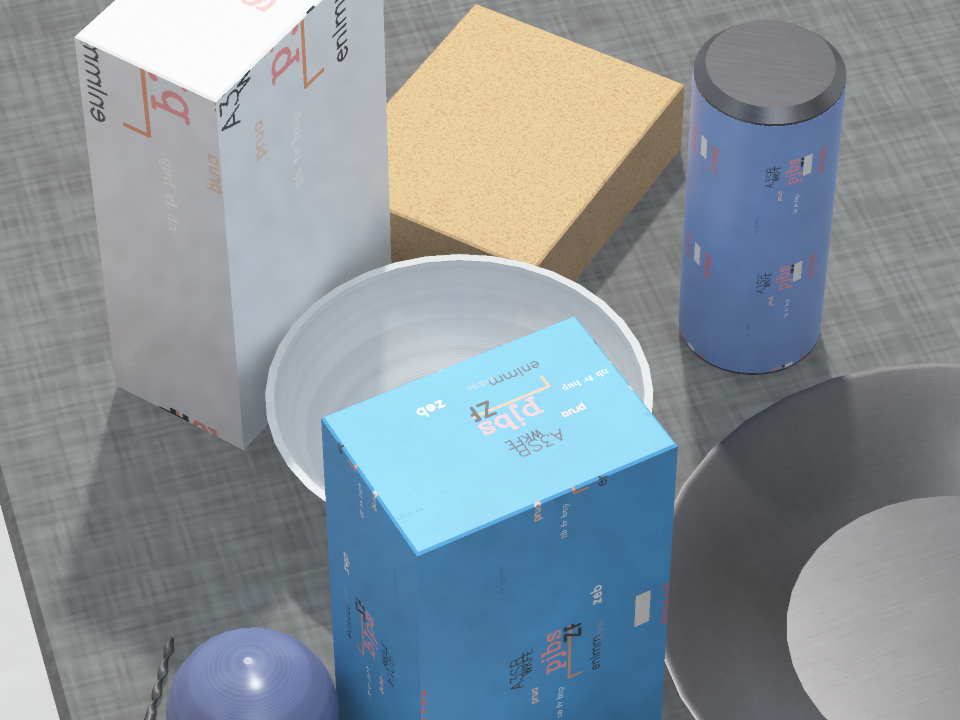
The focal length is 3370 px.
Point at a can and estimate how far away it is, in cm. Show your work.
Position in the image: (759, 195)
Edge pixels: (686, 189), (832, 205)
Size in the image = sqrt((832 - 686)**2 + (205 - 189)**2) = 147 px
Real size ~ 5.2 cm
Depth = focal length * real size / size in the image = 3370 * 5.2 / 147 = 119.2 cm
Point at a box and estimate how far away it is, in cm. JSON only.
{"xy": [230, 186], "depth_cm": 112.7}
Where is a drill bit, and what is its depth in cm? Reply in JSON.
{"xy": [161, 676], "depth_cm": 114.6}
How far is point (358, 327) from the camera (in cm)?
122.8
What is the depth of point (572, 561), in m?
1.023
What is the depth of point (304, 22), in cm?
112.5
